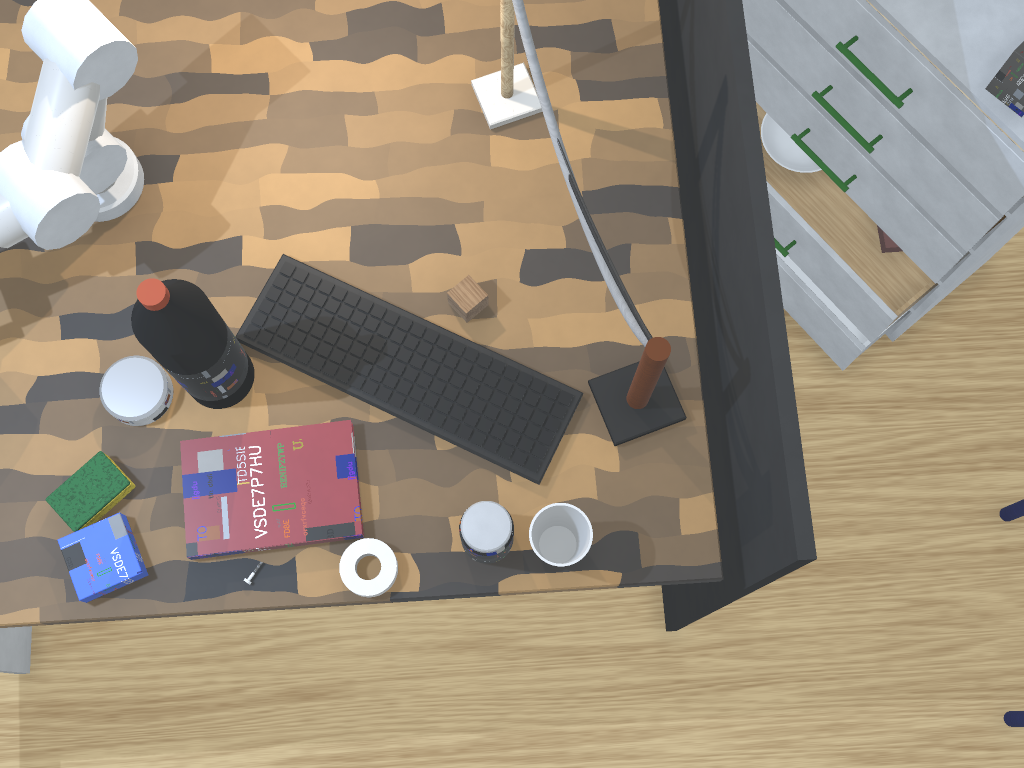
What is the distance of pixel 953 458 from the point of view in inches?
91.19

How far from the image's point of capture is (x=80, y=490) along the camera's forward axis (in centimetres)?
145.5

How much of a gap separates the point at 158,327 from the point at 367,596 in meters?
0.416

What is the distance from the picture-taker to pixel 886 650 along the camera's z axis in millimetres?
2216

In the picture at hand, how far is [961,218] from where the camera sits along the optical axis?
1.894 meters

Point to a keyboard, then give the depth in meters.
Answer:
(410, 368), 1.512 meters

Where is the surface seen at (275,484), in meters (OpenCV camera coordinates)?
(-0.291, 0.124, 1.465)

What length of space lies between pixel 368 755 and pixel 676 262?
1127 mm

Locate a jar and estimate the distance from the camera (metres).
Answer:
(486, 532), 1.376 metres

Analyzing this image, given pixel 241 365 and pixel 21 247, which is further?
pixel 21 247

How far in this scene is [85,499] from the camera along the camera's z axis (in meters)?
1.452

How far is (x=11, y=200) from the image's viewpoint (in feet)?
4.386

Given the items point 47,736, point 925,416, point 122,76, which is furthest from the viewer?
point 925,416

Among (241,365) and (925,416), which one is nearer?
(241,365)

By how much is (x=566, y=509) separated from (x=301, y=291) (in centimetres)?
45.0

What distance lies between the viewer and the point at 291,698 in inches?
86.02

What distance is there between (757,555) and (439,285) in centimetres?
53.1

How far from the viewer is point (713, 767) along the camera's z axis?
2.157 m

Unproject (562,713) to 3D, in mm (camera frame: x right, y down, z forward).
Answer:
(93, 604, 2181)
